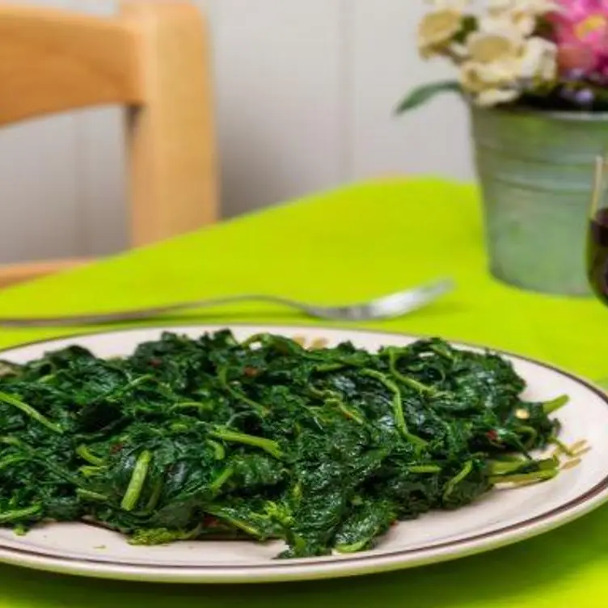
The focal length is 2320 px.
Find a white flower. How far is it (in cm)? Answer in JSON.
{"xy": [495, 45], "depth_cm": 150.7}
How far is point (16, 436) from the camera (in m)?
1.190
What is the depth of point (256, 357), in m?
1.284
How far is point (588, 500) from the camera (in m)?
1.137
